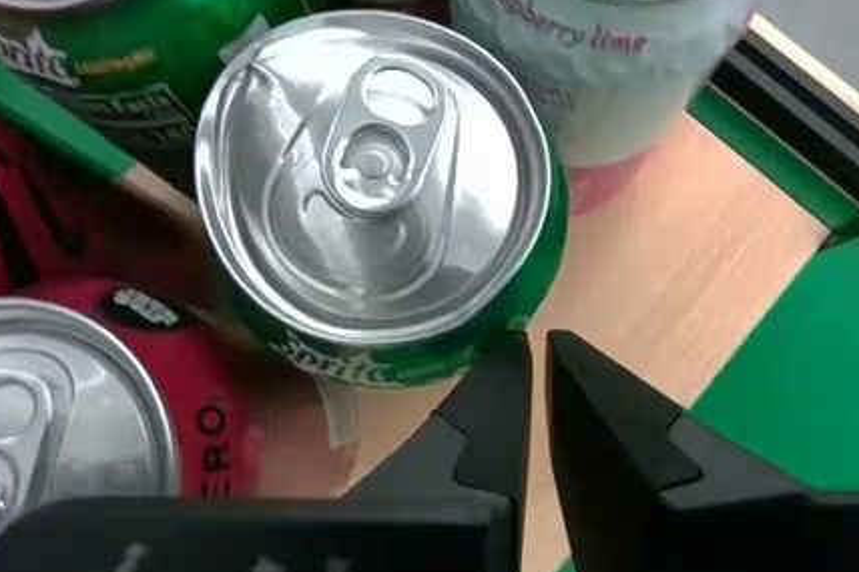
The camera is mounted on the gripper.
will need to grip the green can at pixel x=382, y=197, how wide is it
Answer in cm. 5.8 cm
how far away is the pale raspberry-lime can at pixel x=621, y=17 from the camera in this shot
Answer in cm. 11.3 cm
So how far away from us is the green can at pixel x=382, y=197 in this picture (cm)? 10.6 cm
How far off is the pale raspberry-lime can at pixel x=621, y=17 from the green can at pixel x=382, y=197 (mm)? 52 mm
